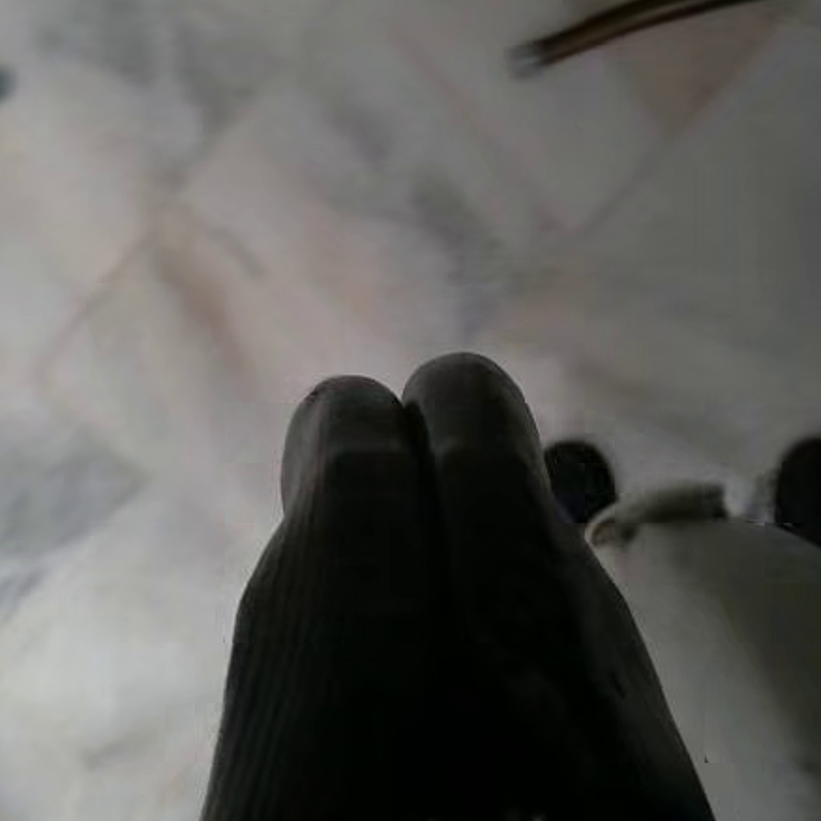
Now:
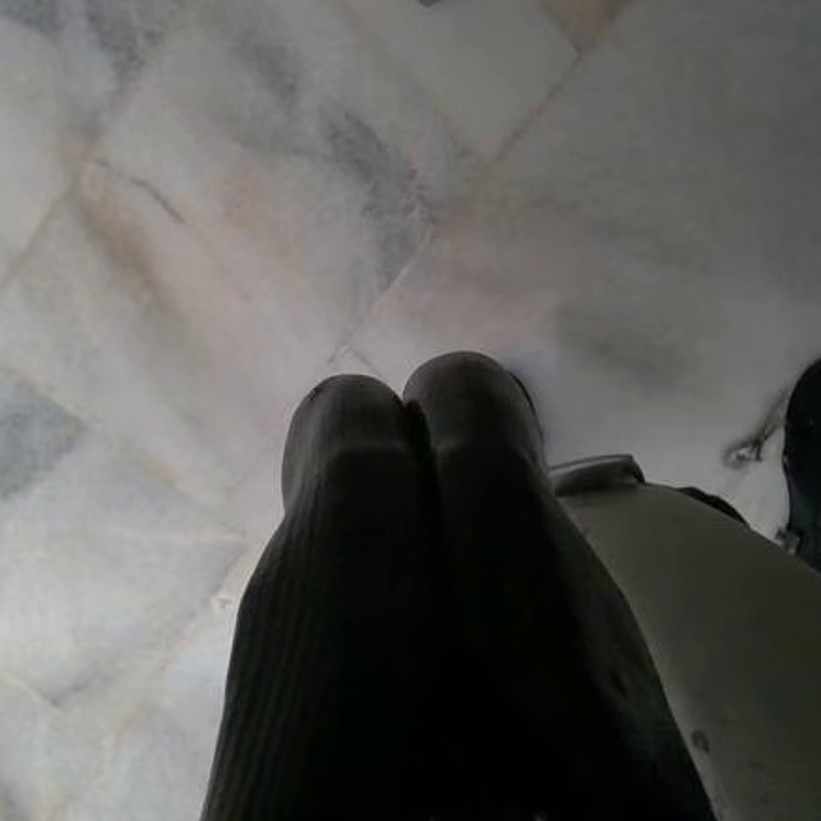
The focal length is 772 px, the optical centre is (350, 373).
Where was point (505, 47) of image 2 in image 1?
[594, 126]
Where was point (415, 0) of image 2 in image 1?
[508, 74]
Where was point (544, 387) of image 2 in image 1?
[618, 463]
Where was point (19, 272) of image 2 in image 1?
[90, 317]
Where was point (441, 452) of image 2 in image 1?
on the gripper
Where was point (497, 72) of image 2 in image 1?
[586, 149]
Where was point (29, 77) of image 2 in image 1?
[116, 125]
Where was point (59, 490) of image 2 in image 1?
[112, 541]
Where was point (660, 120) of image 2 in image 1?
[745, 206]
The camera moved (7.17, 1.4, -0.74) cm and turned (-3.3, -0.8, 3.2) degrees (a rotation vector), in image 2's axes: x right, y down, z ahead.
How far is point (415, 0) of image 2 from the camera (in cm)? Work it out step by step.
Match in image 1: (508, 74)
Lens distortion: small
Without the rotation = (508, 74) rotated by (3.3, 0.8, -3.2) degrees = (505, 12)
Disparity in x = 505 - 415 = 90 px
Pixels from centre = 505 - 350 = 155 px
Depth = (focal length * move right - pixels from centre * move ahead) / disparity = (772 * 7.17 - 155 * (-0.74)) / 90 = (5535.24 - (-114.7)) / 90 = 5649.94 / 90 = 62.8 cm
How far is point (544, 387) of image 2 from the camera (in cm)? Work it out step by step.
Match in image 1: (618, 463)
Lens distortion: small
Without the rotation = (618, 463) rotated by (3.3, 0.8, -3.2) degrees = (632, 403)
Disparity in x = 632 - 544 = 88 px
Pixels from centre = 632 - 350 = 282 px
Depth = (focal length * move right - pixels from centre * move ahead) / disparity = (772 * 7.17 - 282 * (-0.74)) / 88 = (5535.24 - (-208.68)) / 88 = 5743.92 / 88 = 65.3 cm
